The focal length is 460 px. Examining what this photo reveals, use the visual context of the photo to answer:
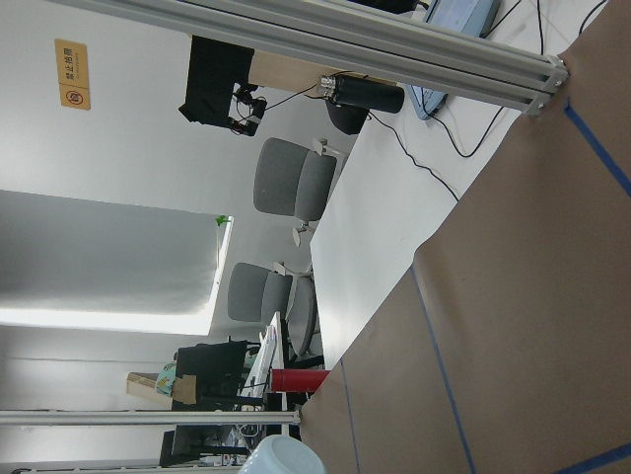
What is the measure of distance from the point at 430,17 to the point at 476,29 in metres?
0.20

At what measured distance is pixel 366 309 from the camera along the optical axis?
1.28m

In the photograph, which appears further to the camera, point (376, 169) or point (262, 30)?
point (376, 169)

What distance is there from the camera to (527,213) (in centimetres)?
58.8

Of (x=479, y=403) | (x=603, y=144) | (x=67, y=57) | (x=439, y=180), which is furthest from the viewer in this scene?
(x=67, y=57)

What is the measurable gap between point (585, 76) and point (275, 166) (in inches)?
82.06

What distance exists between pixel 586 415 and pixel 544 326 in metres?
0.10

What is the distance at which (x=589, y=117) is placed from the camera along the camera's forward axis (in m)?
0.51

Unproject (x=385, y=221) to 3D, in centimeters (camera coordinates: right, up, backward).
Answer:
(18.4, 3.7, -122.5)

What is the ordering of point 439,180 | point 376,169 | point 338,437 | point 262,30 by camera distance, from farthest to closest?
point 376,169 → point 338,437 → point 439,180 → point 262,30

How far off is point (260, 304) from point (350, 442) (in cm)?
219.6

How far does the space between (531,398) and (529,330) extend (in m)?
0.08

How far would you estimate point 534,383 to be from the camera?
549mm

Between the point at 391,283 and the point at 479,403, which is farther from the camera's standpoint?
the point at 391,283

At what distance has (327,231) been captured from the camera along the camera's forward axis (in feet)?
5.51

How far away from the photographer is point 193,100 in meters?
1.22

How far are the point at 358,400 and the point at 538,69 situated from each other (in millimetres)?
771

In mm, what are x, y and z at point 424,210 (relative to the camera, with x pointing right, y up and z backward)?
(245, 56, -1035)

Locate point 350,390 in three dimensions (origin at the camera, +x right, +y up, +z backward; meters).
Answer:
(0.080, -0.366, -1.077)

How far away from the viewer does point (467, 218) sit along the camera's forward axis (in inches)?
27.86

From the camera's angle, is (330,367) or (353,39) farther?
(330,367)

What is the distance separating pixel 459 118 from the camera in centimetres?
93.8

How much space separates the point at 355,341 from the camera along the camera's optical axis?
1077 mm
